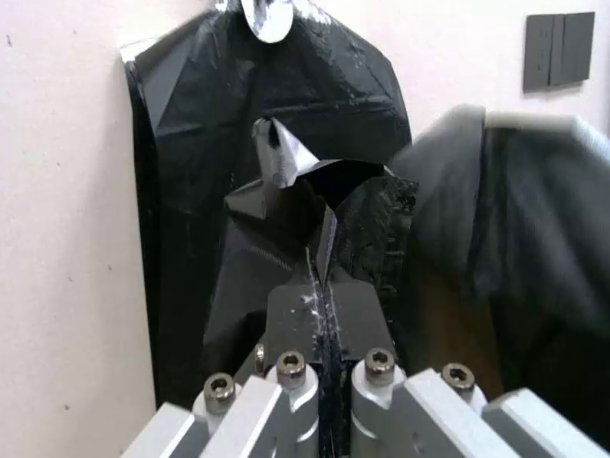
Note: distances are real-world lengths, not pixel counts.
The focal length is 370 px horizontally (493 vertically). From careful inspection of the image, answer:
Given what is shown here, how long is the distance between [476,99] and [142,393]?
56.7cm

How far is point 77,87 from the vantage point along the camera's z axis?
35.2 cm

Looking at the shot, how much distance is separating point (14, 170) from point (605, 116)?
3.109 ft

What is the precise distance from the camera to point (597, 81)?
72.3 centimetres

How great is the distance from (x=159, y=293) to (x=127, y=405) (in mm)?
132

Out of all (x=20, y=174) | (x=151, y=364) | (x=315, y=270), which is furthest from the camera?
(x=151, y=364)

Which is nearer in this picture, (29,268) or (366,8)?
(29,268)

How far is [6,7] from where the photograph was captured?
1.050ft

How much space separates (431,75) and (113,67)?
414mm

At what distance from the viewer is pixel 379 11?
0.491 metres

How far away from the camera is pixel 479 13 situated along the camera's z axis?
0.568m

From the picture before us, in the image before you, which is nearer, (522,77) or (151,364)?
(151,364)

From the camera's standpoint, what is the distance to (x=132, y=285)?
408 millimetres

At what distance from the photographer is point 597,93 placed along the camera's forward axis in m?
0.731

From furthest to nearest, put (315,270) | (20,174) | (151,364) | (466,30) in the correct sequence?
(466,30) > (151,364) > (20,174) > (315,270)

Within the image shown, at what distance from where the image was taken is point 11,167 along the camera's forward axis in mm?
336

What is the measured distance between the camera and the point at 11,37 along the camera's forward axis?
0.324 meters

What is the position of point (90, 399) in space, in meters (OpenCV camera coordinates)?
(-0.242, 0.145, 0.405)

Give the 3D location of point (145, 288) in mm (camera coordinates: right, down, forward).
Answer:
(-170, 48, 389)

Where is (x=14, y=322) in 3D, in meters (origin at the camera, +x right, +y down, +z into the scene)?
(-0.294, 0.071, 0.359)

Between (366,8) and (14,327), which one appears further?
(366,8)

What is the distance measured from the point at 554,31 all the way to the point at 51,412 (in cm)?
84.0

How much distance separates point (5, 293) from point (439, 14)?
1.916ft
